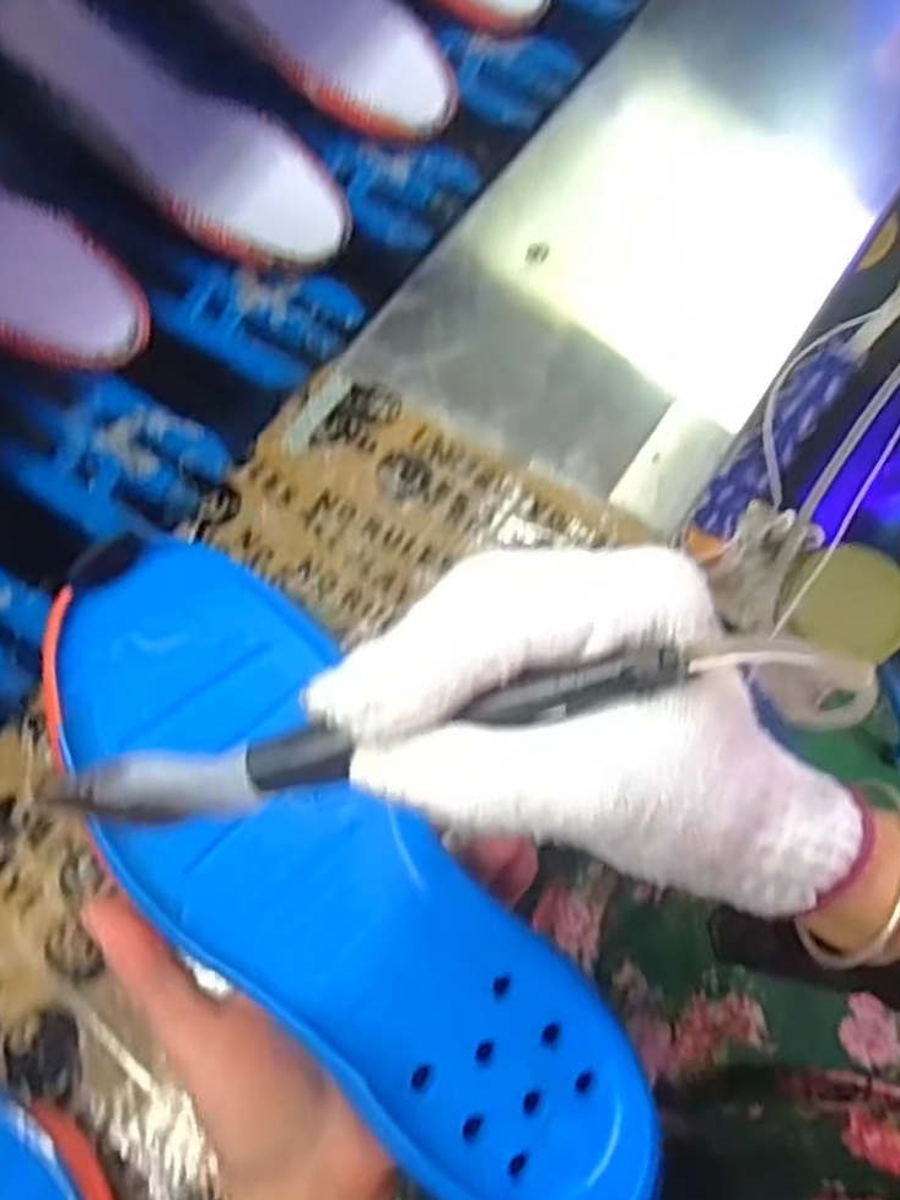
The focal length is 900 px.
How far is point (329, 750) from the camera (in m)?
0.223
